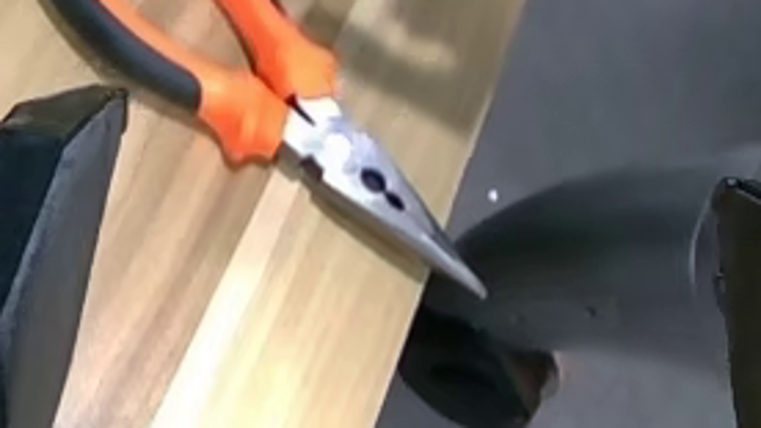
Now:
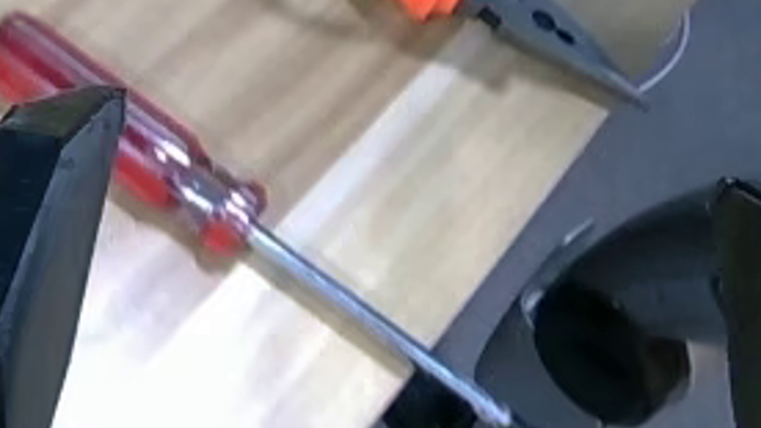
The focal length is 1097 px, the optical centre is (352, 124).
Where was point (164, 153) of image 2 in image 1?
out of view
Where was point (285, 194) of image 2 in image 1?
out of view
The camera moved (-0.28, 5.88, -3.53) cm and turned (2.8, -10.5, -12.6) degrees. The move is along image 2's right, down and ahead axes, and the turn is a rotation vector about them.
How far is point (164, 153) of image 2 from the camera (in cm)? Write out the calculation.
Same point in image 1: out of view, so can't triangulate
Estimated depth: about 28.2 cm
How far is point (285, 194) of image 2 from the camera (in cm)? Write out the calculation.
Same point in image 1: out of view, so can't triangulate
Estimated depth: about 30.5 cm
